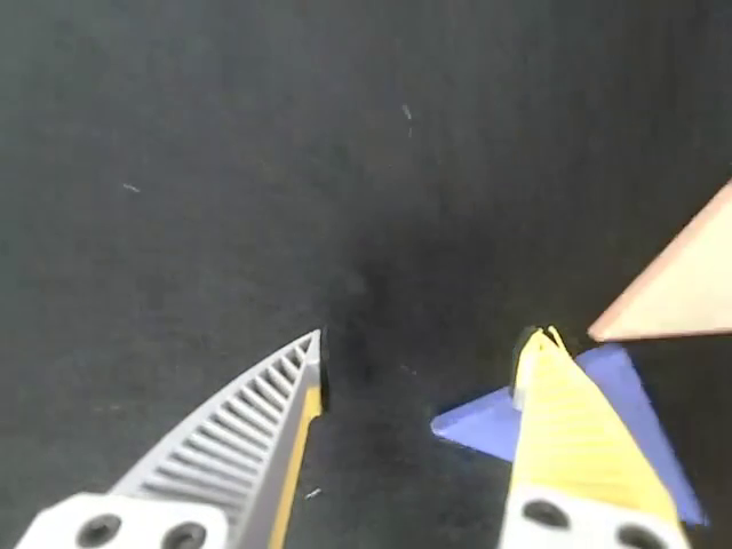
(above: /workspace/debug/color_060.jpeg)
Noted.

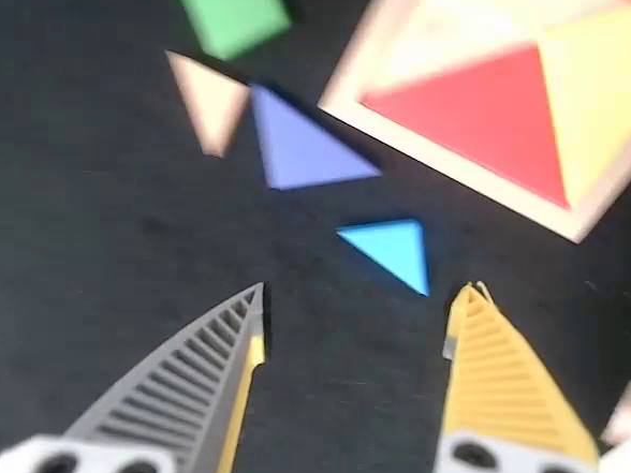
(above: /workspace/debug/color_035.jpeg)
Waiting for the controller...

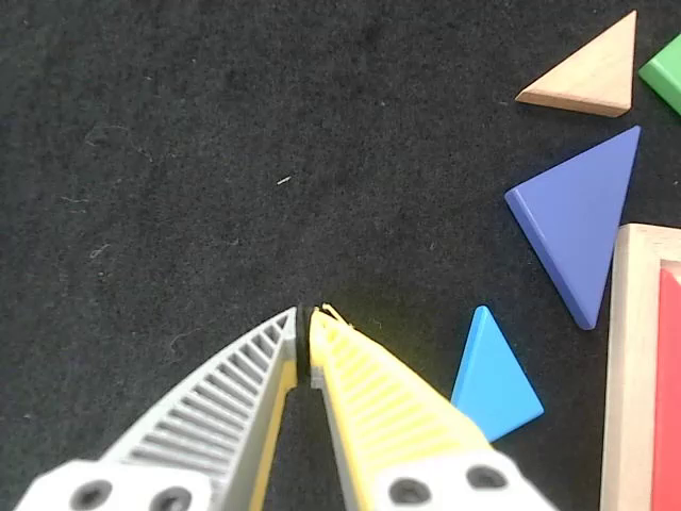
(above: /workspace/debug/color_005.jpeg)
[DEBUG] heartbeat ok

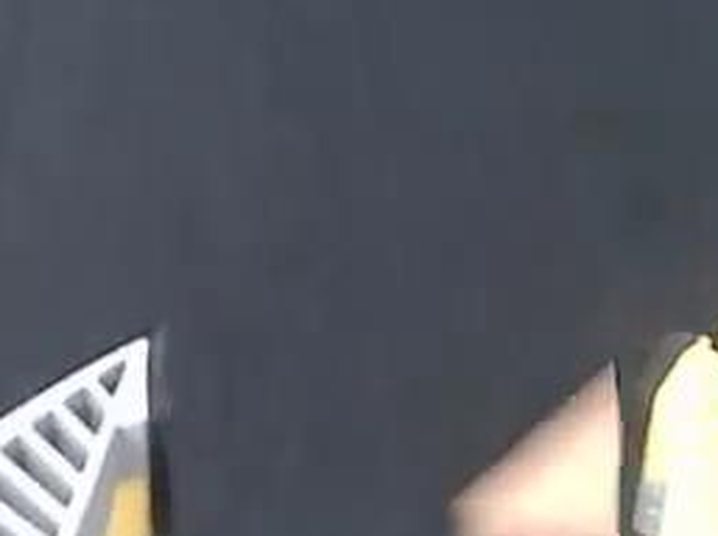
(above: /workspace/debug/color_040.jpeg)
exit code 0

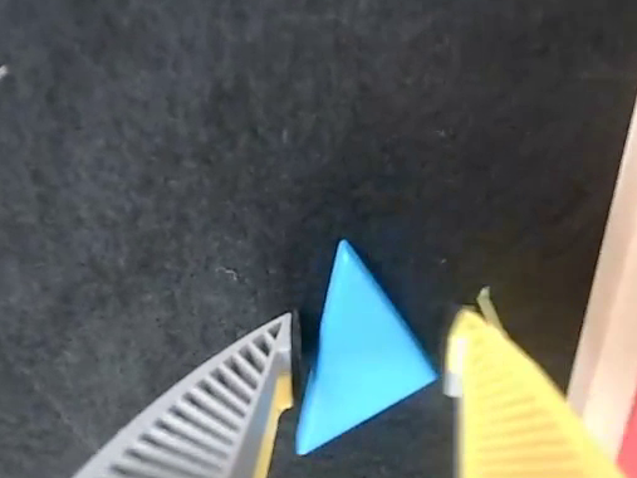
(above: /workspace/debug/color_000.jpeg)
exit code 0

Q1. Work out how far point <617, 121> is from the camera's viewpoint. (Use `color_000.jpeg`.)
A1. 103 mm

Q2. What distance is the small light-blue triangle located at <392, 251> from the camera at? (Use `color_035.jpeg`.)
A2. 218 mm

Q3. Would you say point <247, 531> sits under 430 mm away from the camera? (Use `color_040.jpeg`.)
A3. yes

